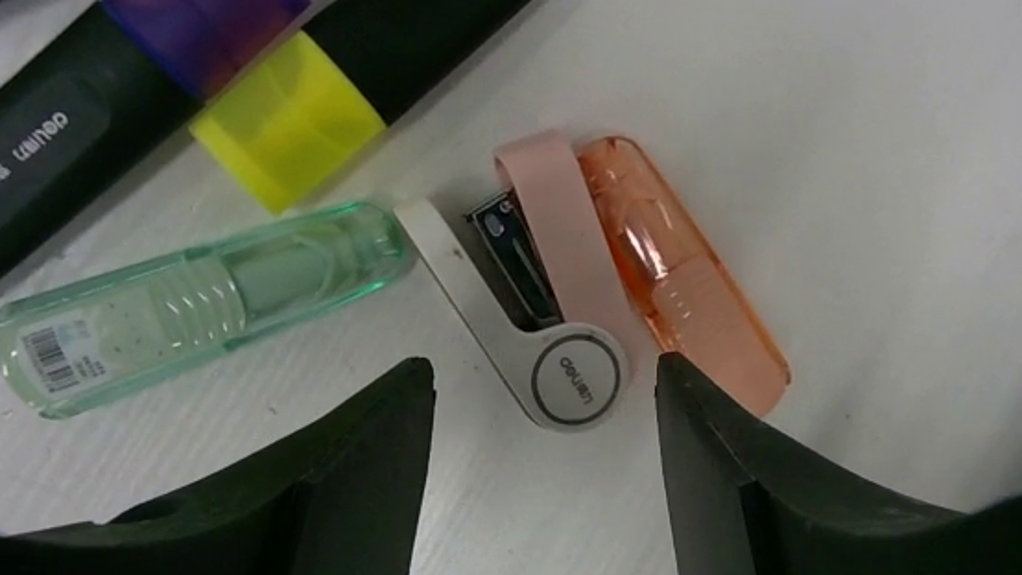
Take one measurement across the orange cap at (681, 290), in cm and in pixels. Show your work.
Real span ≈ 8.4 cm
Endpoints: (585, 146), (763, 413)
Span in pixels = √((763 − 585)² + (413 − 146)²) = 321 px
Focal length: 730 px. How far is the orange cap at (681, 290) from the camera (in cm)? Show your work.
Distance from the camera = focal length × real span / span in pixels = 730 × 8.4 / 321 = 19.1 cm
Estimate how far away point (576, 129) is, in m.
0.18
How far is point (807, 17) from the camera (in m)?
0.19
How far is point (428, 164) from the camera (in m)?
0.17
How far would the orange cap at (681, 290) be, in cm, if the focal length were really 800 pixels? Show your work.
Distance from the camera = focal length × real span / span in pixels = 800 × 8.4 / 321 = 20.9 cm
